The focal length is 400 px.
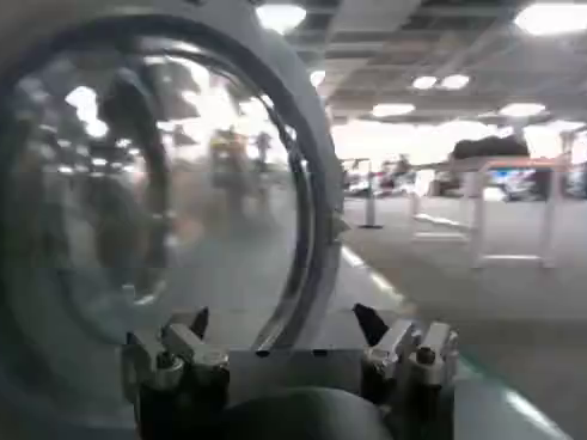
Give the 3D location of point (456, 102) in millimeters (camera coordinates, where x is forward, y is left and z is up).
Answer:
(8828, -3522, 2560)

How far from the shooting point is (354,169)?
8.522 m

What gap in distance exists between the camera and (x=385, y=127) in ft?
28.322

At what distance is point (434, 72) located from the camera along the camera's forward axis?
351.12 inches

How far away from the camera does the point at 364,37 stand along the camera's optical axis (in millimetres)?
7672

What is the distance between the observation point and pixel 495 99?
8.804 meters

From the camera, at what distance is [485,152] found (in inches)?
109.09

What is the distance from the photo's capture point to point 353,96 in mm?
8937

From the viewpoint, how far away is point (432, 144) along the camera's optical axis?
856.3cm

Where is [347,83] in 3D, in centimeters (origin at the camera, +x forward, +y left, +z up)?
(896.5, -118.8, 306.4)

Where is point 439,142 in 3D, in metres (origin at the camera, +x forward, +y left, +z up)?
(8.563, -3.069, 1.629)

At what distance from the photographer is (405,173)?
27.721ft
